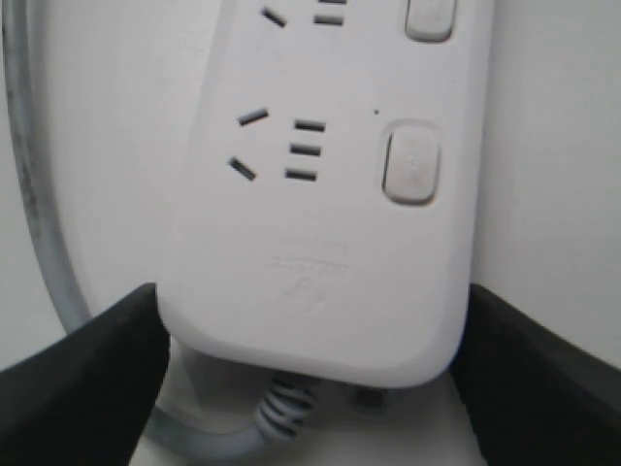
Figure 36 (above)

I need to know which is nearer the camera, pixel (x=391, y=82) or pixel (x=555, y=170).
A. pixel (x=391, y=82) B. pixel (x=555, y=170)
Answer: A
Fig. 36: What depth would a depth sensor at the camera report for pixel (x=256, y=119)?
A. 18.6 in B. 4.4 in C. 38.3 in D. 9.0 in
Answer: B
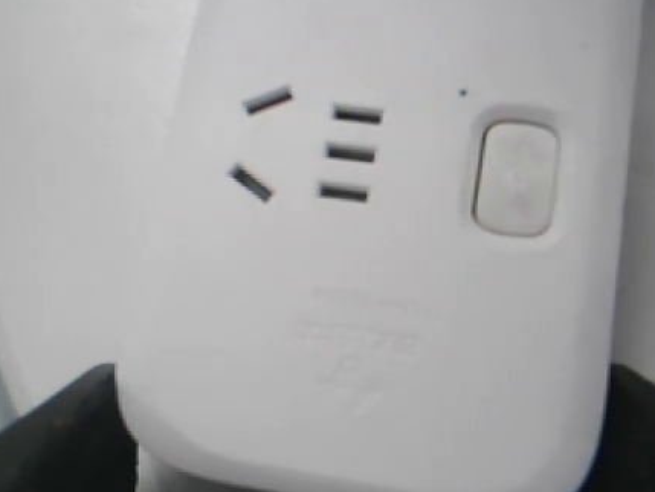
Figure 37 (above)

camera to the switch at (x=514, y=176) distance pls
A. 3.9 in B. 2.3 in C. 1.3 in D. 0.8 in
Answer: A
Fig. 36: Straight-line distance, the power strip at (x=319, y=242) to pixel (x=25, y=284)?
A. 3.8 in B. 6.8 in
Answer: A
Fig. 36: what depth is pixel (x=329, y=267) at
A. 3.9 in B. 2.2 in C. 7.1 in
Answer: A
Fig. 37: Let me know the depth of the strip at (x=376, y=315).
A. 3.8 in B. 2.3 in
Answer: A
